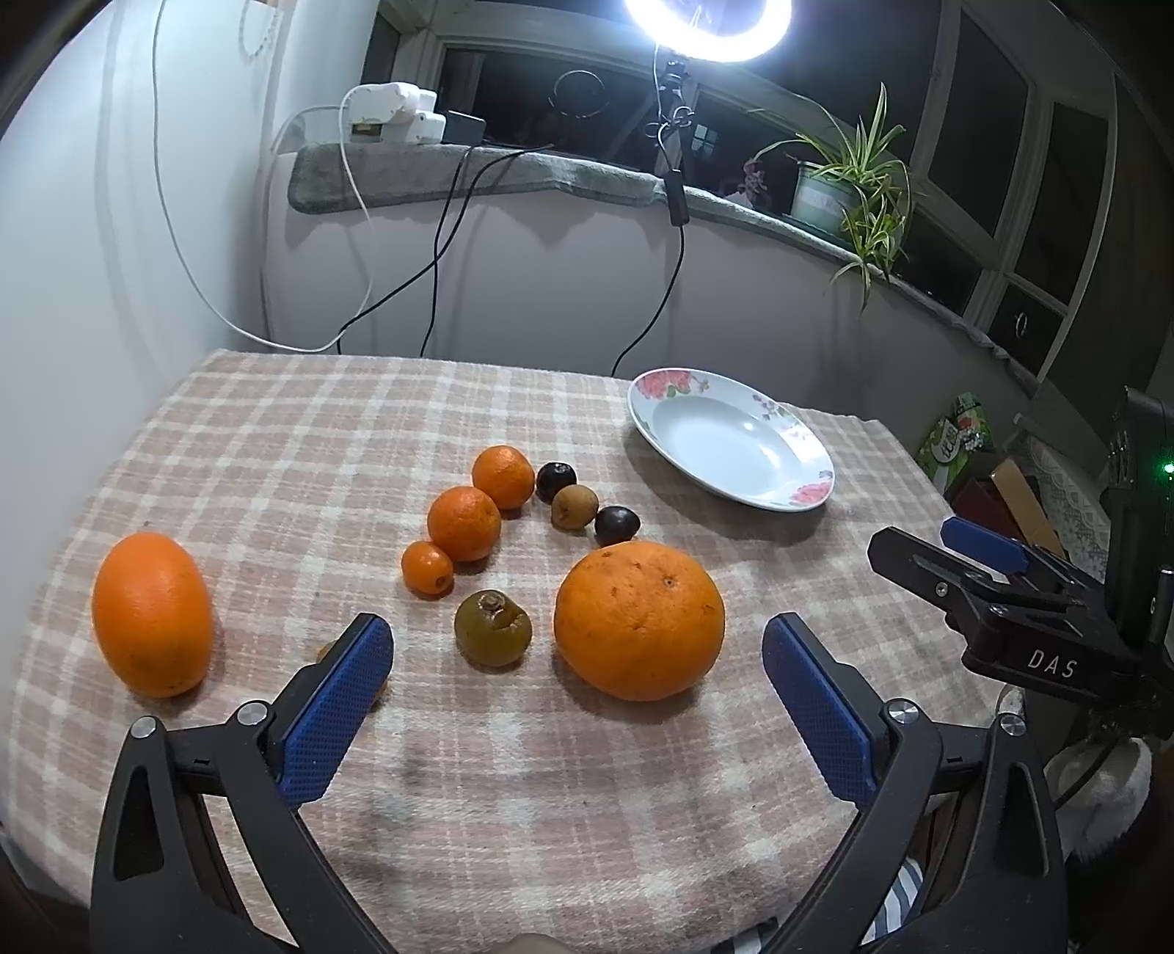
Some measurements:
Looking at the big orange, how wide is it?
A) 11.1 centimetres
B) 6.9 centimetres
C) 4.3 centimetres

B

Which would the camera see as farther away: the greenish-brown fruit @ column 494, row 628 or the brown fruit @ column 574, row 507?
A) the greenish-brown fruit
B) the brown fruit

B

